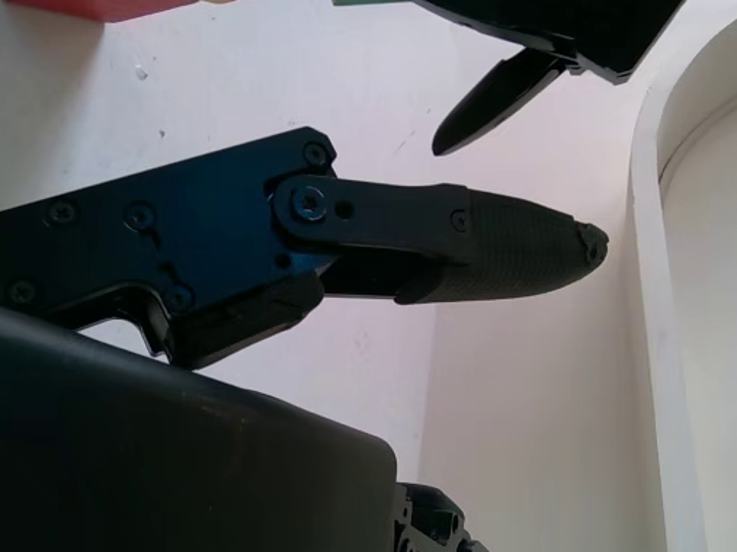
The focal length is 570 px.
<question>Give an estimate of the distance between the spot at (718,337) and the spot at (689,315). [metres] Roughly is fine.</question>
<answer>About 0.04 m.</answer>
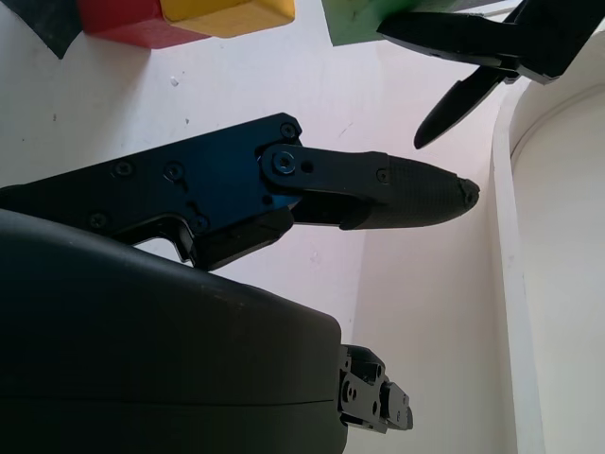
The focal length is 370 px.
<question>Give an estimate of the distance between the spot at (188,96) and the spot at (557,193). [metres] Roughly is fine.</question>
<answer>About 0.67 m.</answer>
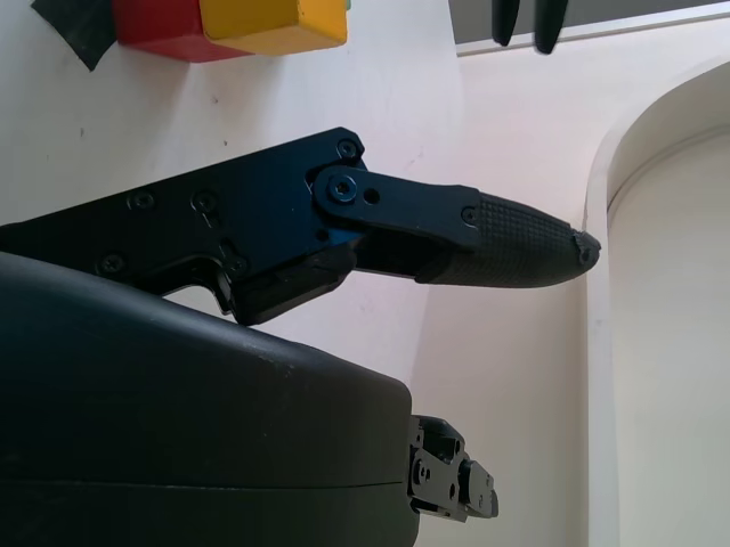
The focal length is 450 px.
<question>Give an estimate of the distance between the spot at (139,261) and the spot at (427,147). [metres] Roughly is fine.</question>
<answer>About 0.55 m.</answer>
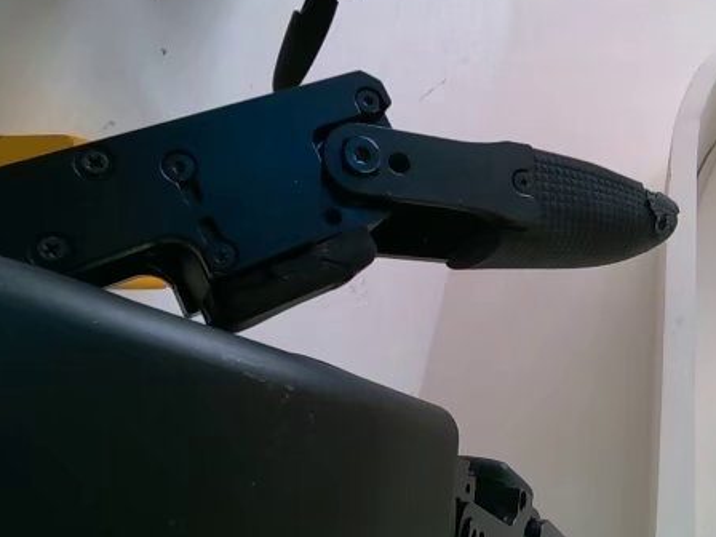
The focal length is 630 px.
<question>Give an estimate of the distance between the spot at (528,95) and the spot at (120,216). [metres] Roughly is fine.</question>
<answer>About 0.74 m.</answer>
